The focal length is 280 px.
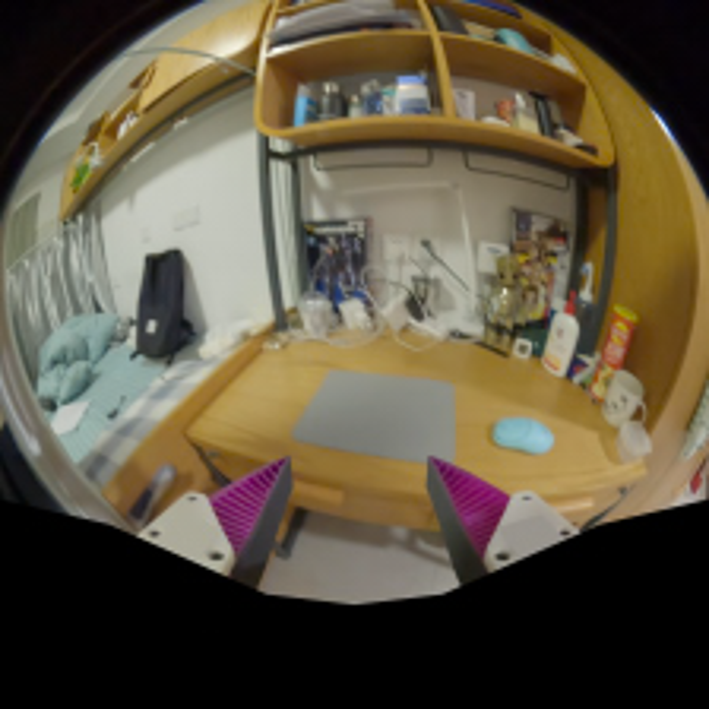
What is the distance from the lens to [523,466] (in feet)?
1.12

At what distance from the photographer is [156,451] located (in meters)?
0.39

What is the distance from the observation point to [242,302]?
104.2 centimetres

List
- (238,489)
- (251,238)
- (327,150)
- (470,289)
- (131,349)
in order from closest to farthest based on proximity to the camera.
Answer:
1. (238,489)
2. (327,150)
3. (470,289)
4. (251,238)
5. (131,349)

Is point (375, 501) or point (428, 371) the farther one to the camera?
point (428, 371)

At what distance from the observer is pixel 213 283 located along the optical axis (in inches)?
40.61

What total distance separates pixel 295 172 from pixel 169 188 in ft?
2.28

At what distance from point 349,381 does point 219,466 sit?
32.3 centimetres

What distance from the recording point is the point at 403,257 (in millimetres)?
792

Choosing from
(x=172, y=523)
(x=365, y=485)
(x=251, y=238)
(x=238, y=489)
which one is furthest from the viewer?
(x=251, y=238)

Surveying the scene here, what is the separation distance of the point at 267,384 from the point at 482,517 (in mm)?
544

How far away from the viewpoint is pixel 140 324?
104.2 cm

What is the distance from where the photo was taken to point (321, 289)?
836 mm

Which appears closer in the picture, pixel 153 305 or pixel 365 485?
pixel 365 485

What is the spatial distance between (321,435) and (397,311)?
0.41m

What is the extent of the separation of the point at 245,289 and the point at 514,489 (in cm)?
105.7

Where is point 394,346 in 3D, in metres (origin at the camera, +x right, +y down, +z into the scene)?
(0.098, -0.018, 0.694)

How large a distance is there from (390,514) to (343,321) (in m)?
0.58

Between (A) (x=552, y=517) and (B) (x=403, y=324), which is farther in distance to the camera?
(B) (x=403, y=324)

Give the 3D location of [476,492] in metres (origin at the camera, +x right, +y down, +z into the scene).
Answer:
(0.056, 0.064, 0.107)

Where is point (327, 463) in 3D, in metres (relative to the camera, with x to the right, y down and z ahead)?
(-0.041, 0.165, 0.391)

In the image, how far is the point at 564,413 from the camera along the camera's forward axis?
42.5 centimetres

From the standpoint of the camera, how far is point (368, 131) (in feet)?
1.53
